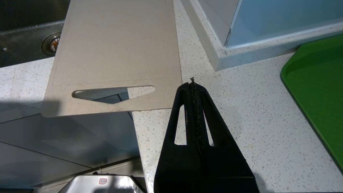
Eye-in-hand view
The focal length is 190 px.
Depth estimate for the cutting board at (115, 43), please. (in centimeters)
Answer:
It's roughly 39.1 cm from the lens.
How far from the camera would you say the spot at pixel (75, 170) is? (in centimeters)
Answer:
Roughly 93.8 cm from the viewpoint.
how far the cutting board at (115, 43) from the spot at pixel (138, 15)
(in centimeters)
Answer:
Roughly 9.4 cm in a straight line.
Distance of the spot at pixel (298, 92) from the lens? (in centimeters)
Answer:
34.2 cm or so.
